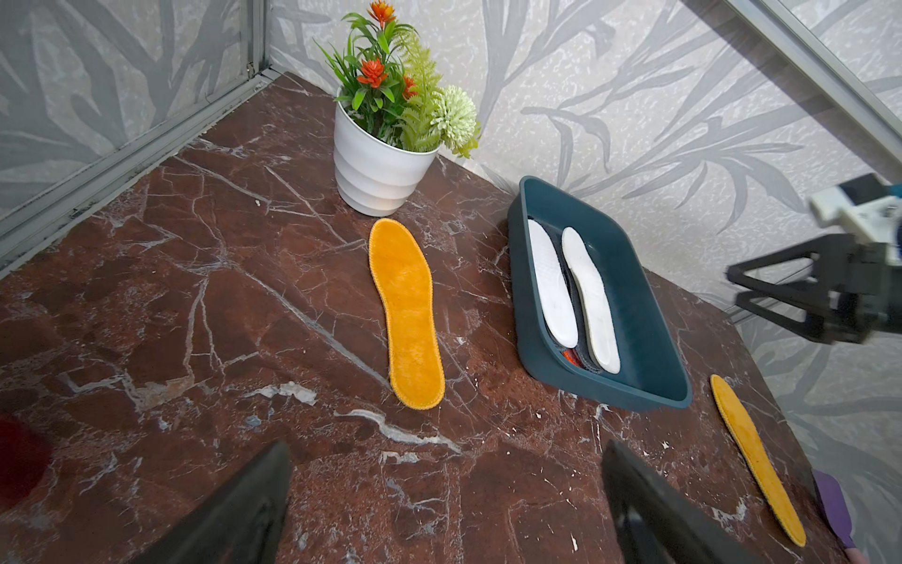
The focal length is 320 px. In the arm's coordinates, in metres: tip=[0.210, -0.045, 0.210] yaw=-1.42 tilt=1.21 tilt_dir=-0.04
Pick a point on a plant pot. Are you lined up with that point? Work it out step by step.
Plant pot: pixel (380, 173)
Going straight down, the gripper lands at: (325, 521)
Error right in the image ≈ -0.025 m (as if seen from straight overhead; perspective puts the point's pixel right of the landing spot)
Error up in the image ≈ 0.298 m
Image right, in the arm's axes = (cos(yaw), sin(yaw)) = (cos(-1.42), sin(-1.42)) = (0.150, -0.989)
Image up, in the arm's axes = (-sin(yaw), cos(yaw)) = (0.989, 0.150)
Move = error right × image right + error up × image up = -0.025 × (0.150, -0.989) + 0.298 × (0.989, 0.150) = (0.291, 0.069) m
Target = tip + move = (0.210, -0.045) + (0.291, 0.069) = (0.501, 0.024) m
Distance to move = √(0.291² + 0.069²) = 0.299 m
Lined up (within 0.02 m)? 0.299 ≥ 0.02, so no
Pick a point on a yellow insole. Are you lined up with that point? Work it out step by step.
Yellow insole: pixel (399, 267)
Going straight down, the gripper lands at: (325, 521)
Error right in the image ≈ 0.030 m
Error up in the image ≈ 0.244 m
Image right, in the arm's axes = (cos(yaw), sin(yaw)) = (cos(-1.42), sin(-1.42)) = (0.150, -0.989)
Image up, in the arm's axes = (-sin(yaw), cos(yaw)) = (0.989, 0.150)
Move = error right × image right + error up × image up = 0.030 × (0.150, -0.989) + 0.244 × (0.989, 0.150) = (0.246, 0.007) m
Target = tip + move = (0.210, -0.045) + (0.246, 0.007) = (0.456, -0.038) m
Distance to move = √(0.246² + 0.007²) = 0.246 m
Lined up (within 0.02 m)? 0.246 ≥ 0.02, so no
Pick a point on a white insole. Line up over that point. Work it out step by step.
White insole: pixel (549, 277)
Going straight down, the gripper lands at: (325, 521)
Error right in the image ≈ 0.235 m
Error up in the image ≈ 0.272 m
Image right, in the arm's axes = (cos(yaw), sin(yaw)) = (cos(-1.42), sin(-1.42)) = (0.150, -0.989)
Image up, in the arm's axes = (-sin(yaw), cos(yaw)) = (0.989, 0.150)
Move = error right × image right + error up × image up = 0.235 × (0.150, -0.989) + 0.272 × (0.989, 0.150) = (0.304, -0.192) m
Target = tip + move = (0.210, -0.045) + (0.304, -0.192) = (0.514, -0.237) m
Distance to move = √(0.304² + (-0.192)²) = 0.360 m
Already lined up (within 0.02 m)? 0.360 ≥ 0.02, so no
